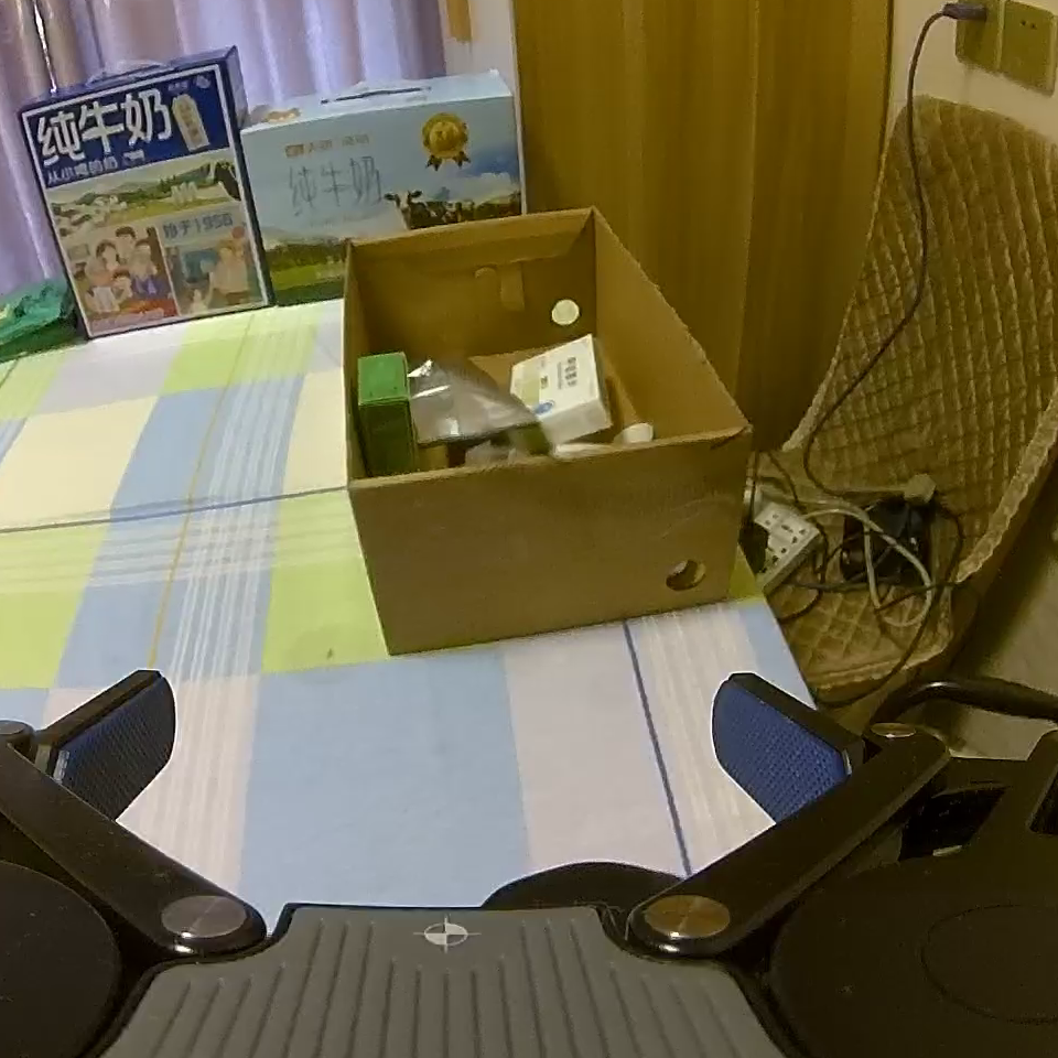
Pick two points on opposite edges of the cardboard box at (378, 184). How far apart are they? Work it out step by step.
Actual size ≈ 27.2 cm
Edges: (256, 210), (519, 156)
Apparent size = √((519 - 256)² + (210 - 156)²) = 268 px
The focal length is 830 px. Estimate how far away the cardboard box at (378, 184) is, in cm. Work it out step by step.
Distance from the camera = focal length · actual size / apparent size = 830 · 27.2 / 268 = 84.2 cm
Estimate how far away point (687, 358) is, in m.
0.493
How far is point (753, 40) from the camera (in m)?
0.848
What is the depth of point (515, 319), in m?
0.723
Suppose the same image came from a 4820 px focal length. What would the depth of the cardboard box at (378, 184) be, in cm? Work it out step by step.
Distance from the camera = focal length · actual size / apparent size = 4820 · 27.2 / 268 = 489.2 cm
